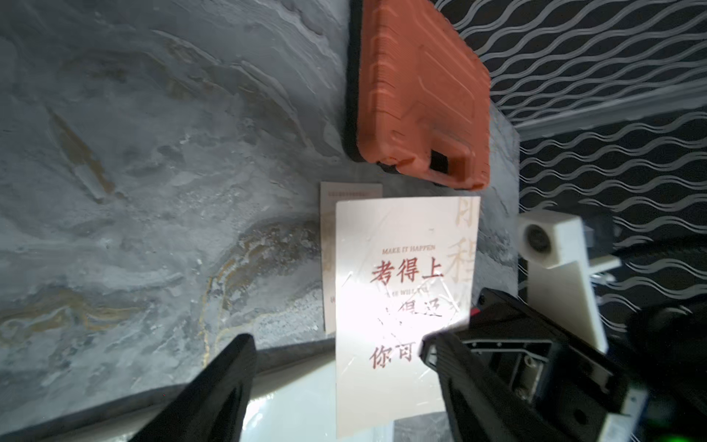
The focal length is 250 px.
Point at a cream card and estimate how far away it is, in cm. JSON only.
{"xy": [406, 241], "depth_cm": 15.3}
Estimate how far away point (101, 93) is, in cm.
14.8
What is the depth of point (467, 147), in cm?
34.0
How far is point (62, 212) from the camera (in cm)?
13.7
